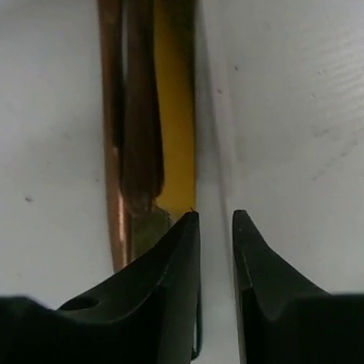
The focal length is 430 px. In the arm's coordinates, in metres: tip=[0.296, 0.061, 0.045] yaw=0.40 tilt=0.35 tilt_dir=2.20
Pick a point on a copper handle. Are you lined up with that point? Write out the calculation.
Copper handle: at (113, 63)
Spot straight below the gripper: (222, 187)
Error right in the image: about -0.034 m
Error up in the image: about 0.050 m
Image right, in the arm's axes = (cos(yaw), sin(yaw)) = (cos(0.40), sin(0.40)) = (0.921, 0.389)
Image up, in the arm's axes = (-sin(yaw), cos(yaw)) = (-0.389, 0.921)
Move = error right * image right + error up * image up = -0.034 * (0.921, 0.389) + 0.050 * (-0.389, 0.921) = (-0.051, 0.033) m
New position = tip + move = (0.296, 0.061) + (-0.051, 0.033) = (0.245, 0.094) m
Length of the move = sqrt((-0.051)^2 + 0.033^2) = 0.061 m
Lined up (within 0.02 m)? 0.061 >= 0.02, so no
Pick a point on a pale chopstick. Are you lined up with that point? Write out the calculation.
Pale chopstick: at (211, 63)
Spot straight below the gripper: (222, 187)
Error right in the image: about -0.002 m
Error up in the image: about 0.050 m
Image right, in the arm's axes = (cos(yaw), sin(yaw)) = (cos(0.40), sin(0.40)) = (0.921, 0.389)
Image up, in the arm's axes = (-sin(yaw), cos(yaw)) = (-0.389, 0.921)
Move = error right * image right + error up * image up = -0.002 * (0.921, 0.389) + 0.050 * (-0.389, 0.921) = (-0.021, 0.045) m
New position = tip + move = (0.296, 0.061) + (-0.021, 0.045) = (0.275, 0.106) m
Length of the move = sqrt((-0.021)^2 + 0.045^2) = 0.050 m
Lined up (within 0.02 m)? 0.050 >= 0.02, so no
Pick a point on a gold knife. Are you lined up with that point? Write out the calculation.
Gold knife: at (173, 63)
Spot straight below the gripper: (222, 187)
Error right in the image: about -0.015 m
Error up in the image: about 0.050 m
Image right, in the arm's axes = (cos(yaw), sin(yaw)) = (cos(0.40), sin(0.40)) = (0.921, 0.389)
Image up, in the arm's axes = (-sin(yaw), cos(yaw)) = (-0.389, 0.921)
Move = error right * image right + error up * image up = -0.015 * (0.921, 0.389) + 0.050 * (-0.389, 0.921) = (-0.033, 0.040) m
New position = tip + move = (0.296, 0.061) + (-0.033, 0.040) = (0.263, 0.101) m
Length of the move = sqrt((-0.033)^2 + 0.040^2) = 0.052 m
Lined up (within 0.02 m)? 0.052 >= 0.02, so no
